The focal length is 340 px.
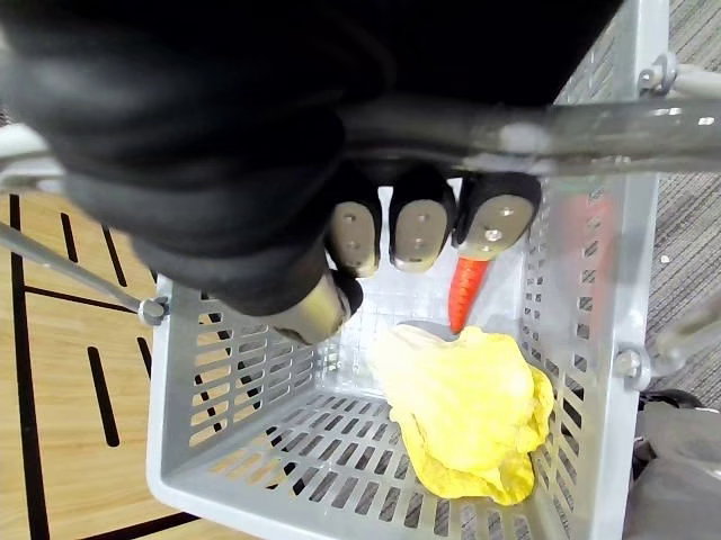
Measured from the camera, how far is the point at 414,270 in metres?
0.110

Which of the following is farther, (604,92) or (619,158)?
(604,92)

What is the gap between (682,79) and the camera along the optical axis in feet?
0.313

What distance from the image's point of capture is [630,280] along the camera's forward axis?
140mm

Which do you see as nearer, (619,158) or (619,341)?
(619,158)

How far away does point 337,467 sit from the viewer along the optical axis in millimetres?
258

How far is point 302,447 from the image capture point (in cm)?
28.1

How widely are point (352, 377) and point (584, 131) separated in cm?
35.3

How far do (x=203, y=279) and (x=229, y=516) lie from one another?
0.733 feet

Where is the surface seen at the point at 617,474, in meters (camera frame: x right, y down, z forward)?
(0.122, 0.087, 0.154)

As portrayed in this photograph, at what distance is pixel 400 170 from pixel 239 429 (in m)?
0.278

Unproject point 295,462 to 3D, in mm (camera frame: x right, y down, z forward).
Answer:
(-43, 139, 262)

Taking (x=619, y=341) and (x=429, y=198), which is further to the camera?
(x=619, y=341)

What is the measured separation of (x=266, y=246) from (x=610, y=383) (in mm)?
166

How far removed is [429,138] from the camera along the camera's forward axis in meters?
0.066

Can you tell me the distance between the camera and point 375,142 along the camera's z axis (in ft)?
0.220

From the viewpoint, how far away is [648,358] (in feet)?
0.437
